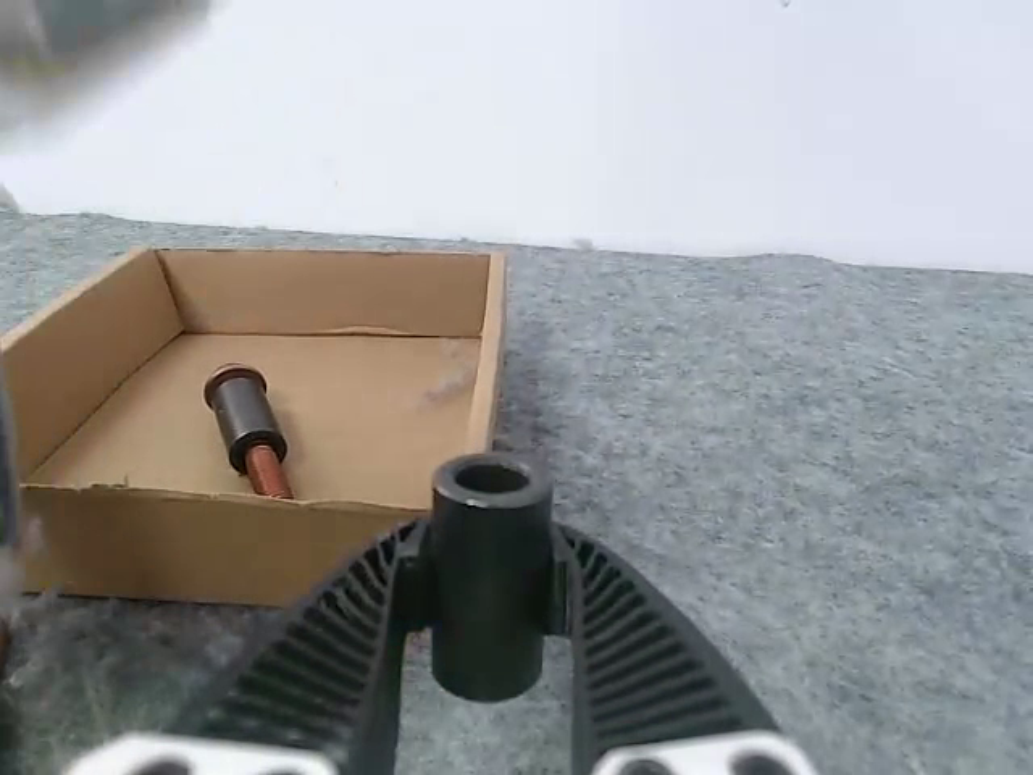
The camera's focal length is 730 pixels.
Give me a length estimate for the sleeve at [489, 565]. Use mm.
40 millimeters
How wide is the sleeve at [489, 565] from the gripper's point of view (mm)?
20 millimeters
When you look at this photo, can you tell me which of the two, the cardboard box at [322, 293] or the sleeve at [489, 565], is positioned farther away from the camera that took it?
the cardboard box
